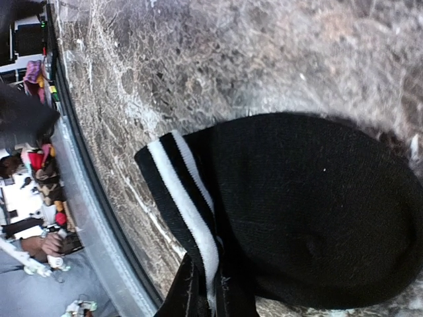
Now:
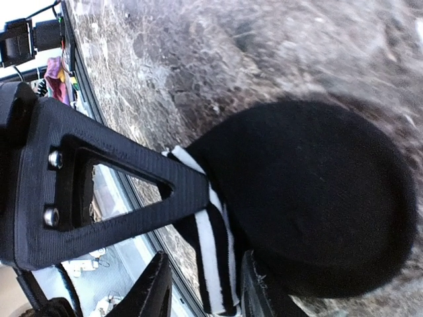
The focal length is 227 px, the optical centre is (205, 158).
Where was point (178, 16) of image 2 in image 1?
[174, 65]
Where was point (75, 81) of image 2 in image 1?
[54, 90]
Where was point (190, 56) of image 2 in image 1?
[185, 111]
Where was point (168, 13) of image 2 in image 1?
[163, 58]
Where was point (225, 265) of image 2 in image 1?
moved
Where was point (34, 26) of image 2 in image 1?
[16, 28]
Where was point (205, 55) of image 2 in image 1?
[201, 115]
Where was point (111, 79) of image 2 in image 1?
[95, 103]
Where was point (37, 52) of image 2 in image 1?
[18, 57]
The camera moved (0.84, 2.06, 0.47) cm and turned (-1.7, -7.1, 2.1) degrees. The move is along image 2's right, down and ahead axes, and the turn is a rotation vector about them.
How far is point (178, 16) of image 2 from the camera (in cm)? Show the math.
Same point in image 1: (174, 65)
Lens distortion: too large to triangulate
Depth by eye ≈ 8.6 cm
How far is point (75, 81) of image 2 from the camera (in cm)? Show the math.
Same point in image 1: (54, 90)
Lens distortion: too large to triangulate
Depth by eye ≈ 37.7 cm
